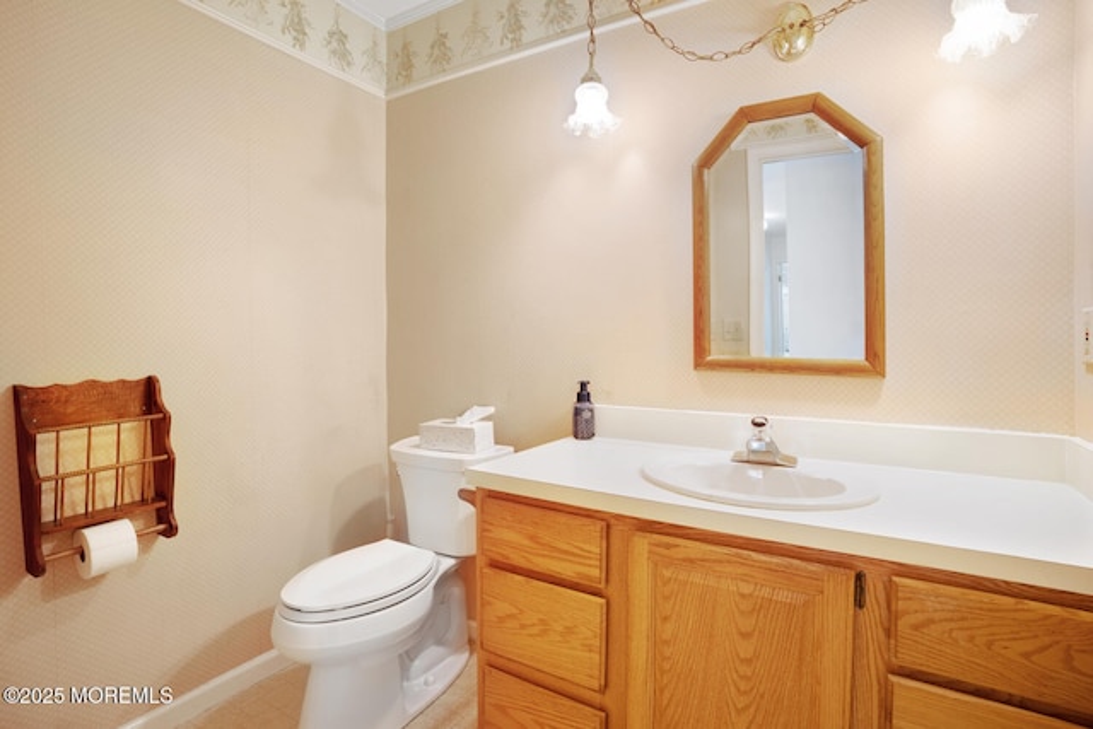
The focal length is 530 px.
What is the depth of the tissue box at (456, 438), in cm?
185.1
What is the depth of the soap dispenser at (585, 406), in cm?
171.9
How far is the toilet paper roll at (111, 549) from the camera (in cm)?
141.1
